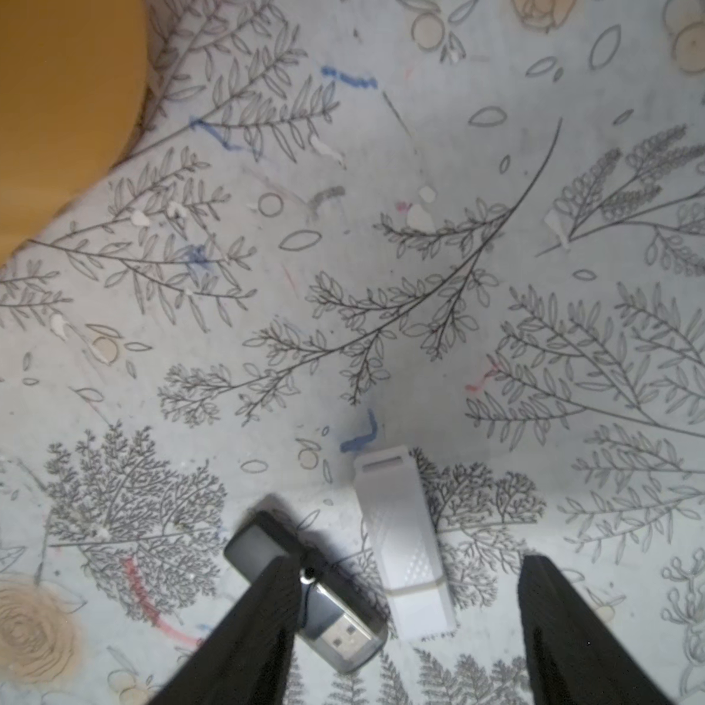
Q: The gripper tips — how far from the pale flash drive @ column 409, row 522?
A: About 1.5 cm.
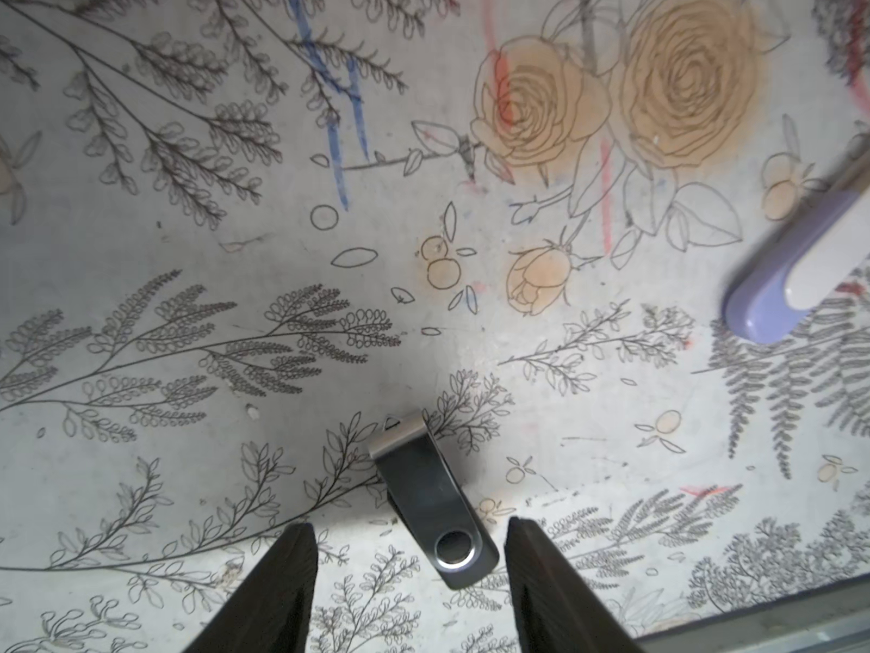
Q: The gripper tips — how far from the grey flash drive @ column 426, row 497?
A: About 1.0 cm.
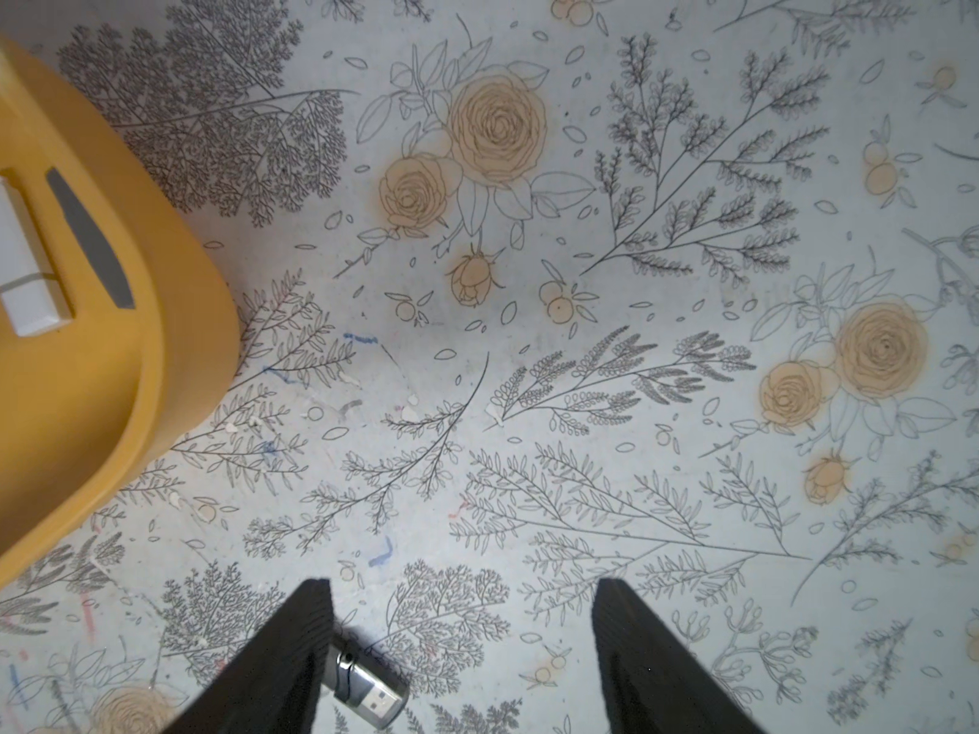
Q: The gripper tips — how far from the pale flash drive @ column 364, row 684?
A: About 11.8 cm.
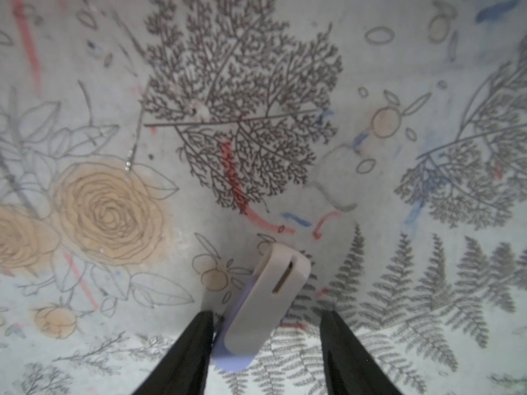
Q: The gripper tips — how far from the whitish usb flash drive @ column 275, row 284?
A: About 2.6 cm.
